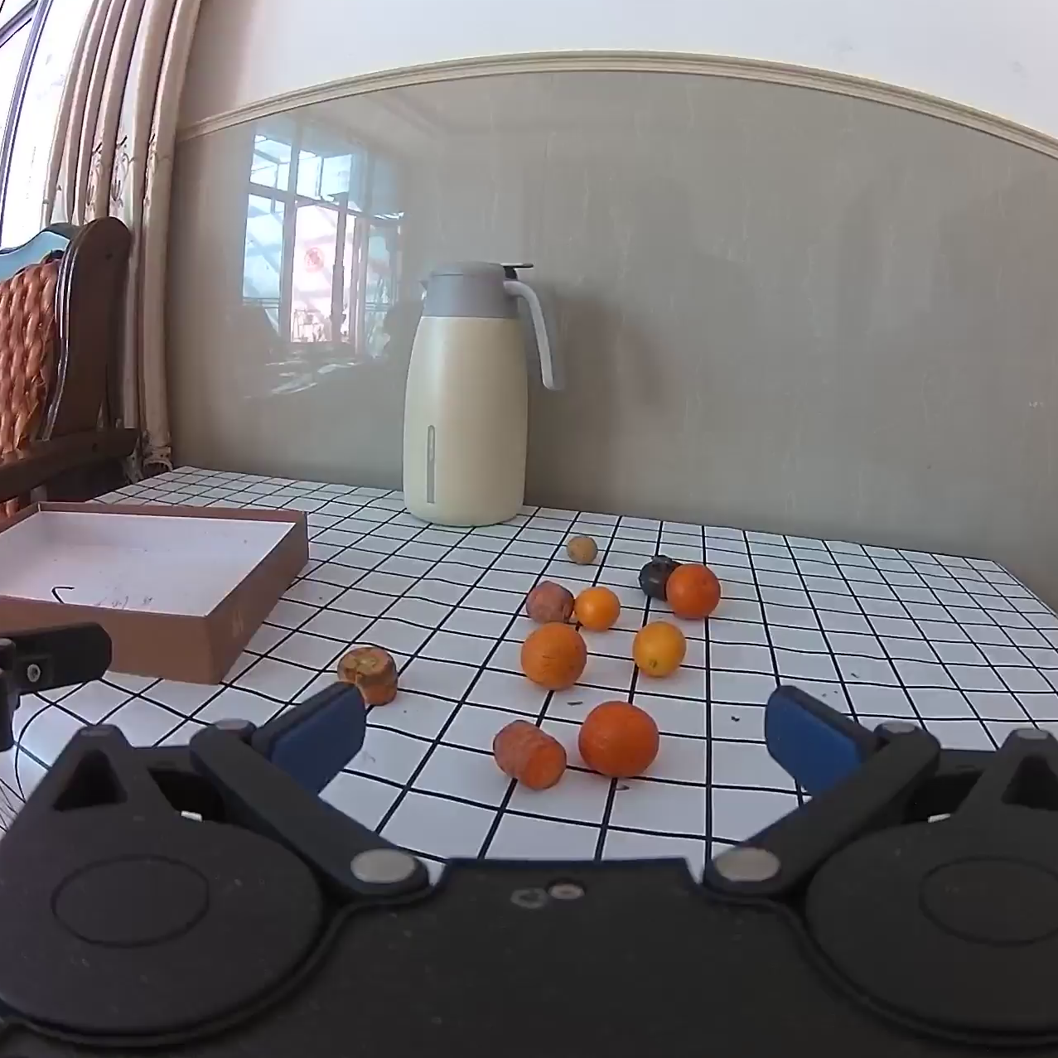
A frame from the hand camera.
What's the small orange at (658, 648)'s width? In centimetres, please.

The width across the small orange at (658, 648) works out to 3.5 centimetres.

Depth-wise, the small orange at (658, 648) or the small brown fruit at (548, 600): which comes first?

Comparing the small orange at (658, 648) and the small brown fruit at (548, 600), the smaller distance from the camera belongs to the small orange.

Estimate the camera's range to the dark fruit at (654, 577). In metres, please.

From the lens, the dark fruit at (654, 577) is about 0.506 metres away.

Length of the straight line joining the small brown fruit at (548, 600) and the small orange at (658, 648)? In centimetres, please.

From the small brown fruit at (548, 600) to the small orange at (658, 648) it is 9.7 centimetres.

